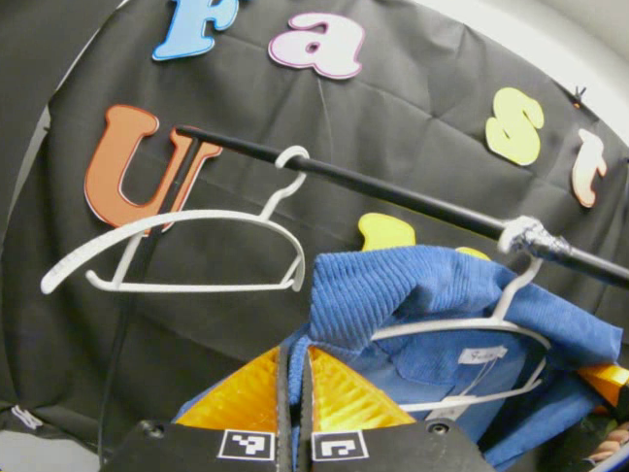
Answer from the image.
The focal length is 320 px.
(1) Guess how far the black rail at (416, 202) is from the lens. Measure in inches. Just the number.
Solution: 8.5
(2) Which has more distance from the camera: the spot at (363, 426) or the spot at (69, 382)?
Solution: spot at (69, 382)
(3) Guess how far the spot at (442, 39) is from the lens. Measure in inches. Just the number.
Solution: 22.6
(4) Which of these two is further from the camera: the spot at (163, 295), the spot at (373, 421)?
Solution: spot at (163, 295)
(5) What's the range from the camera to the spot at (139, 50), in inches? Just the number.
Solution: 19.1
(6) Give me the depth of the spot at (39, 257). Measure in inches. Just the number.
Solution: 20.4
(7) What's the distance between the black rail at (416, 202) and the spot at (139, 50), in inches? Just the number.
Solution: 26.9
